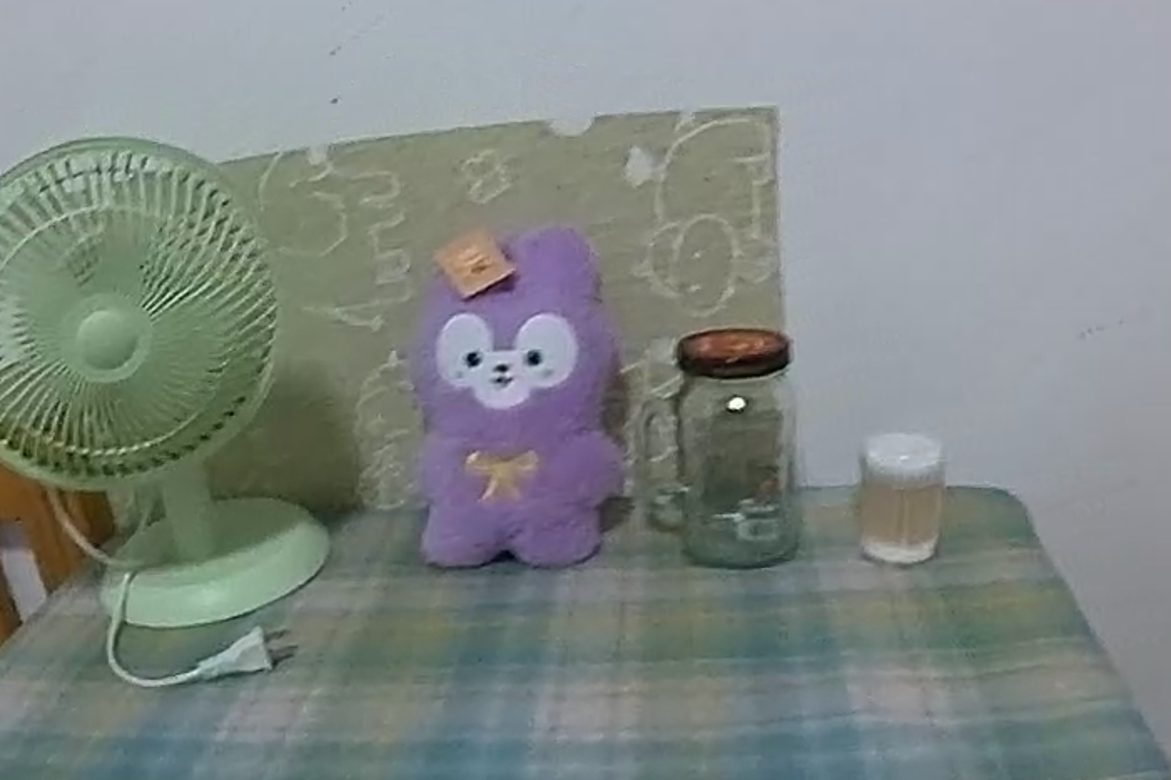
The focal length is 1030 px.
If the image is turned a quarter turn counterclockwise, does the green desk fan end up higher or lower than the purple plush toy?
lower
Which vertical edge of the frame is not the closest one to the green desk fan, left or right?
right
